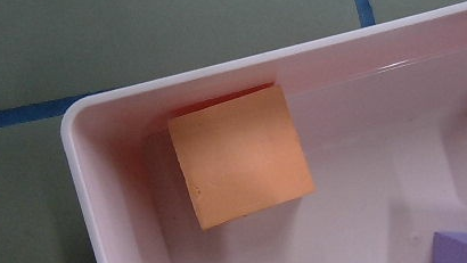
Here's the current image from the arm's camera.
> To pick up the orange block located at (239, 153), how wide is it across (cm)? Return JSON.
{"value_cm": 6.1}
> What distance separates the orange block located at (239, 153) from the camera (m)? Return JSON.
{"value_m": 0.275}
